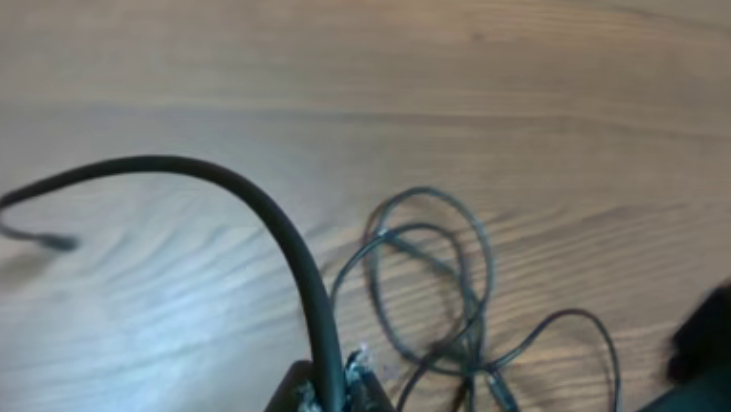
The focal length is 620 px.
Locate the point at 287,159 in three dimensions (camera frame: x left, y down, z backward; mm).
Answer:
(59, -35, -462)

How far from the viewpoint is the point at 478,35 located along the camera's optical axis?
2.033ft

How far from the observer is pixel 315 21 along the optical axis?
0.520 m

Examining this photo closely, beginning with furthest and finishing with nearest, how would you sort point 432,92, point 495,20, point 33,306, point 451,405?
point 495,20, point 432,92, point 451,405, point 33,306

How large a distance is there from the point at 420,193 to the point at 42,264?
287 millimetres

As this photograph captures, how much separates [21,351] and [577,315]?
1.436 ft

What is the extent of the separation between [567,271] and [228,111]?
1.099 feet

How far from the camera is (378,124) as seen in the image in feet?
1.695

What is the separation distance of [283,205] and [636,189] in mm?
408

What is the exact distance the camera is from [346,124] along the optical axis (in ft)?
1.642

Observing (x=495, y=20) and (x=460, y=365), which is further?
(x=495, y=20)

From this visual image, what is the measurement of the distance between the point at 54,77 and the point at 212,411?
9.31 inches

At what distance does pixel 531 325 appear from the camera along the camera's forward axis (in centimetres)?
52.9

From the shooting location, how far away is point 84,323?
1.172ft

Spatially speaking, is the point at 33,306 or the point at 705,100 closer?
the point at 33,306

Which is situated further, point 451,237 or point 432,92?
point 432,92

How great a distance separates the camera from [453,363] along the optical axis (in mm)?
477

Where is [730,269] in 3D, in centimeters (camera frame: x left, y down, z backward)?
(-40.1, 7.0, -70.0)

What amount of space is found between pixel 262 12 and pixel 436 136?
0.596ft

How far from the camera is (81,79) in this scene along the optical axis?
40.1cm

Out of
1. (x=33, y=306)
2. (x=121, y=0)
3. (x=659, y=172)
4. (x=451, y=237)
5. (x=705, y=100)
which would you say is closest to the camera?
(x=33, y=306)

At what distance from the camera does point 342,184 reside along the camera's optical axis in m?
0.480

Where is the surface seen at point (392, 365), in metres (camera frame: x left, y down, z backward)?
(-0.019, 0.113, -0.450)
